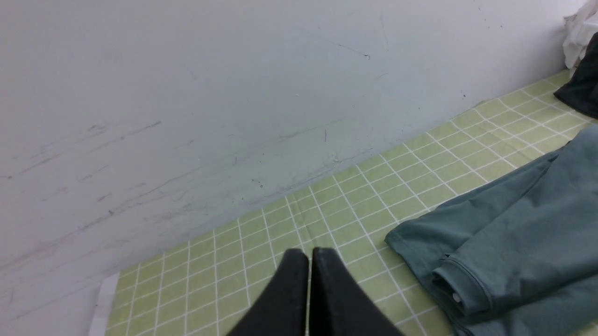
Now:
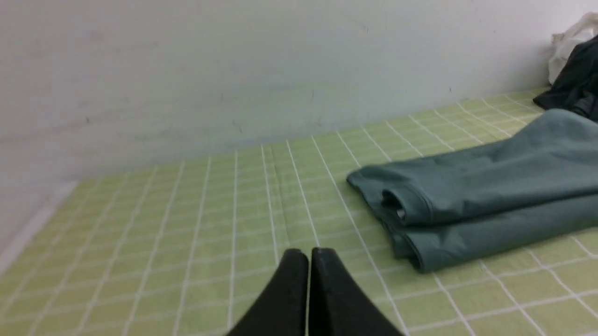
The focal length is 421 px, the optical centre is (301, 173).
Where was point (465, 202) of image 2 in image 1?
[522, 281]
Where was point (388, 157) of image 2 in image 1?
[421, 201]
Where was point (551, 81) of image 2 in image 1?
[569, 66]
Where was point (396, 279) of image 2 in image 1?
out of view
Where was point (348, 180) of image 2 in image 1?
[388, 243]
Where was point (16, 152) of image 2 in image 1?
[51, 262]
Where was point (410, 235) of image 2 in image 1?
[473, 329]
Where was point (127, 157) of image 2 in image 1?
[158, 239]
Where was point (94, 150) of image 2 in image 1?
[125, 241]
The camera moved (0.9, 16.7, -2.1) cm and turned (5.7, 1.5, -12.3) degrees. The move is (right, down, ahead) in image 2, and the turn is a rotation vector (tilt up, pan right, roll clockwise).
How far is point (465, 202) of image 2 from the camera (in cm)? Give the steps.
Match in image 1: (522, 281)
Lens distortion: small
Corrected for the turn = (522, 281) rotated by (-5.7, -1.5, 12.3) degrees = (483, 370)
Shift in y = 370 − 202 = 168 px
Pixels from centre = 370 − 173 = 197 px
Depth = (focal length × move down − pixels from centre × move ahead) ÷ shift = (421 × 16.7 − 197 × (-2.1)) ÷ 168 = (7030.7 − (-413.7)) ÷ 168 = 7444.4 ÷ 168 = 44.3 cm
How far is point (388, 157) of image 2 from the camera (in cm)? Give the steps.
Match in image 1: (421, 201)
Lens distortion: small
Corrected for the turn = (421, 201) rotated by (-5.7, -1.5, 12.3) degrees = (398, 267)
Shift in y = 267 − 157 = 110 px
Pixels from centre = 267 − 173 = 94 px
Depth = (focal length × move down − pixels from centre × move ahead) ÷ shift = (421 × 16.7 − 94 × (-2.1)) ÷ 110 = (7030.7 − (-197.4)) ÷ 110 = 7228.1 ÷ 110 = 65.7 cm
